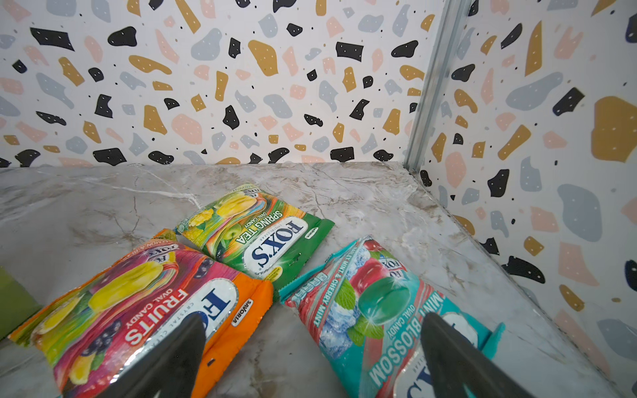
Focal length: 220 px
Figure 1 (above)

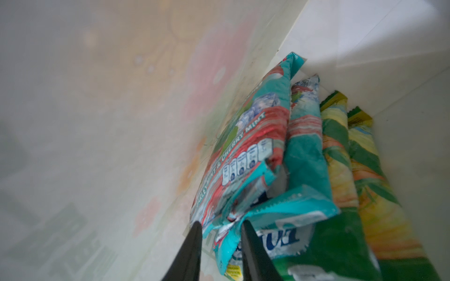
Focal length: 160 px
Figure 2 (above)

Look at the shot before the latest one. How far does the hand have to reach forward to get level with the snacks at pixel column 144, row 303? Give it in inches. Approx. 2.4 in
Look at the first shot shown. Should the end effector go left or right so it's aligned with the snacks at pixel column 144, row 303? Left
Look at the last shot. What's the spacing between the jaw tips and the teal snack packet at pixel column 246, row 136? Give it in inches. Approx. 2.2 in
